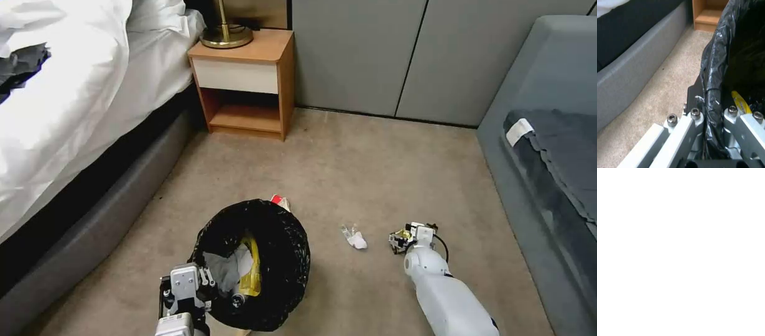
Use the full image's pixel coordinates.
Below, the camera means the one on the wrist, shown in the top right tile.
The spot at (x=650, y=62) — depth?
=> 25.0in, roughly.
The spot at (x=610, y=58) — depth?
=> 18.8in, roughly.
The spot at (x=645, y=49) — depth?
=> 22.8in, roughly.
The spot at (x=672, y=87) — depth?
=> 24.1in, roughly.
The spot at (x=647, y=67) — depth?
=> 24.6in, roughly.
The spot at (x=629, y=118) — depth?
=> 21.2in, roughly.
